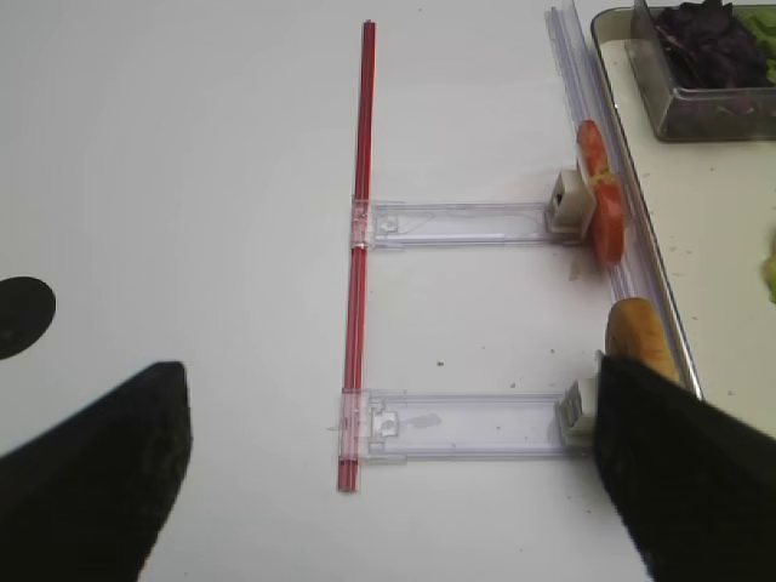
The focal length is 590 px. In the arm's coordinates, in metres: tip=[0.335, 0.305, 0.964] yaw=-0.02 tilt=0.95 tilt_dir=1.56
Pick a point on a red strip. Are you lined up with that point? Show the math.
Red strip: pixel (357, 294)
Where the gripper would land if it went straight down: (389, 550)
Error right in the picture ≈ -0.020 m
Error up in the picture ≈ 0.147 m
Picture right, in the arm's axes = (cos(yaw), sin(yaw)) = (cos(-0.02), sin(-0.02)) = (1.000, -0.020)
Picture up, in the arm's axes = (-sin(yaw), cos(yaw)) = (0.020, 1.000)
Move = error right × picture right + error up × picture up = -0.020 × (1.000, -0.020) + 0.147 × (0.020, 1.000) = (-0.017, 0.147) m
Goal = tip + move = (0.335, 0.305) + (-0.017, 0.147) = (0.318, 0.452) m
Distance to move = √((-0.017)² + 0.147²) = 0.148 m
Lined up (within 0.02 m)? 0.148 ≥ 0.02, so no
